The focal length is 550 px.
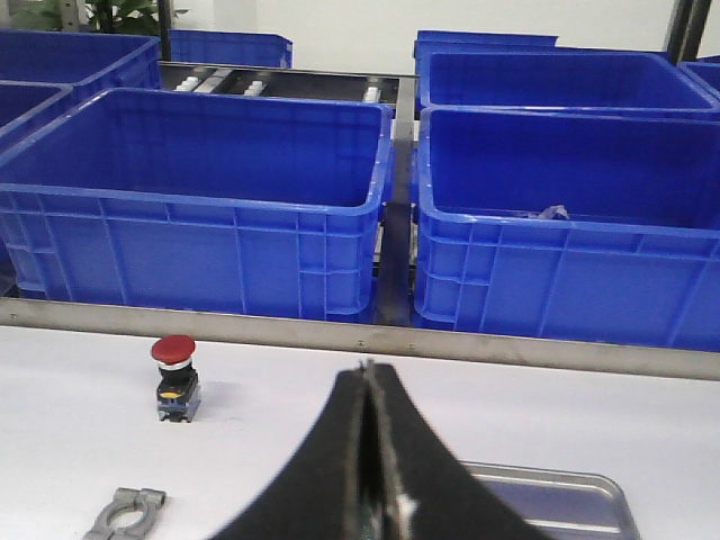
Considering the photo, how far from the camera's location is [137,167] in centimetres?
86.6

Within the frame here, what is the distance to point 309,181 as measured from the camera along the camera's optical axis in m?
0.861

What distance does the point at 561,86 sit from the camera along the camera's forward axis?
40.42 inches

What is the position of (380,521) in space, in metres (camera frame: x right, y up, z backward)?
(0.004, -0.042, -0.089)

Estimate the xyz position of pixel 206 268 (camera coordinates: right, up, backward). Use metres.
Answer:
(-0.163, -0.012, -0.601)

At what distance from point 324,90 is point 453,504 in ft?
4.726

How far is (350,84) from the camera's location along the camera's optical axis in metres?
1.433

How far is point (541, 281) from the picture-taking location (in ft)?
1.845

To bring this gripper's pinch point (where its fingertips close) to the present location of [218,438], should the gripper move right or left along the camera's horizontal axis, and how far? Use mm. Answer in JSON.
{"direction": "left", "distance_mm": 127}

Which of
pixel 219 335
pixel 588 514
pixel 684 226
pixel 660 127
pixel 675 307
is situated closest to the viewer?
pixel 588 514

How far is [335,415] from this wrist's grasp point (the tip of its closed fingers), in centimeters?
2.6

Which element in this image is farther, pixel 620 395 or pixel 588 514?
pixel 620 395

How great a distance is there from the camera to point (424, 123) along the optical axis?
29.18 inches

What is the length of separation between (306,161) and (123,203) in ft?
1.103

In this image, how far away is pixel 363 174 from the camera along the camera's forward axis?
84.4 cm

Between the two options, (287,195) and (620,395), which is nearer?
(620,395)

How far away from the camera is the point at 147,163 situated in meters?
0.869

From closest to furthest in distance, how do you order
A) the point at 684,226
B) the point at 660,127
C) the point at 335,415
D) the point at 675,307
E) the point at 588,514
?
the point at 335,415 → the point at 588,514 → the point at 675,307 → the point at 660,127 → the point at 684,226

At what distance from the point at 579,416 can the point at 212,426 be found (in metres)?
0.349

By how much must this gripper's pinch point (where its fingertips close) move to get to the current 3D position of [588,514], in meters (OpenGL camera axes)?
(0.178, -0.168, -0.318)

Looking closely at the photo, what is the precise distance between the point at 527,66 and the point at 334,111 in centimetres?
43.3

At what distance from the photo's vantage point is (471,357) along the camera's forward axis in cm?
61.3

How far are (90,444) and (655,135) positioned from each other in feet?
2.509

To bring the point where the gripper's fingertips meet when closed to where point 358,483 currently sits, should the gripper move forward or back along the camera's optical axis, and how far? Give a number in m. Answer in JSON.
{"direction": "back", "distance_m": 0.041}

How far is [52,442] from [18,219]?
239 mm

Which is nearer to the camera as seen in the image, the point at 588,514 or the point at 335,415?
the point at 335,415

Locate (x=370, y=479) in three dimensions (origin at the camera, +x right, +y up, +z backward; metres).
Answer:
(0.002, -0.038, -0.095)
